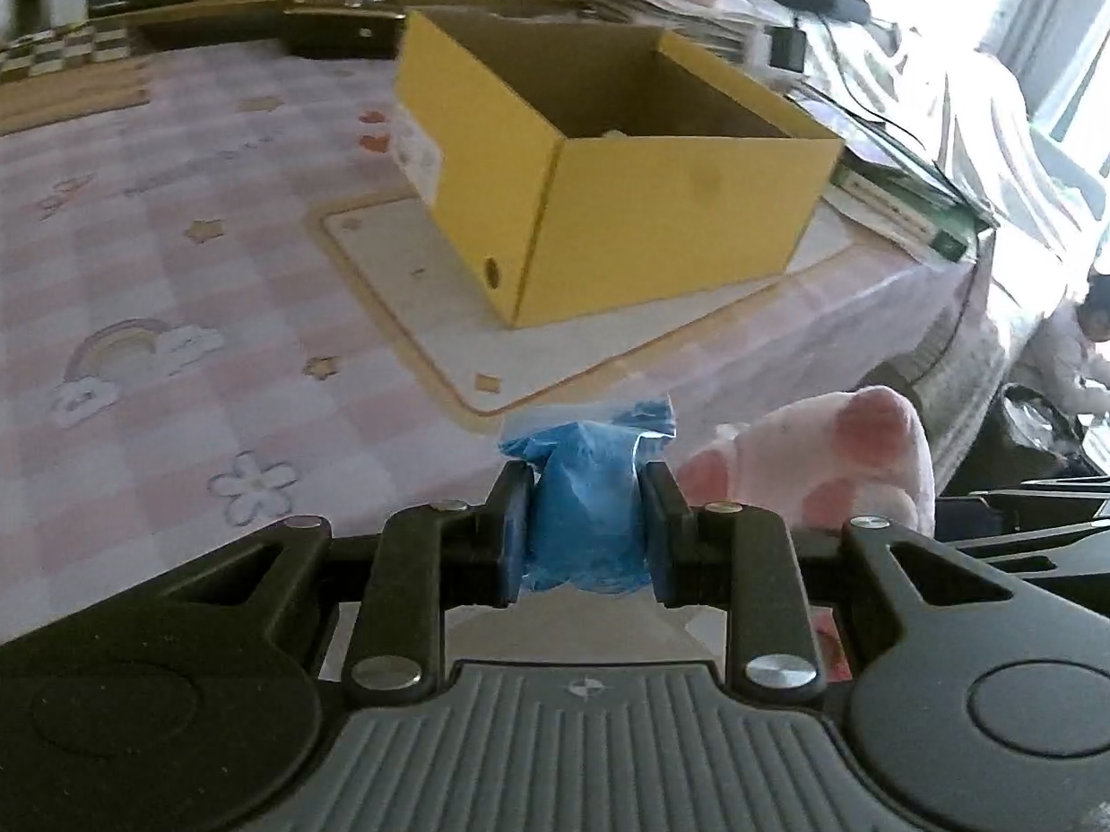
Vertical direction in the photo, the blue plastic packet @ (585, 517) to the yellow box @ (594, 166): up.
the blue plastic packet @ (585, 517) is the destination; in depth from the camera, the yellow box @ (594, 166) goes closer
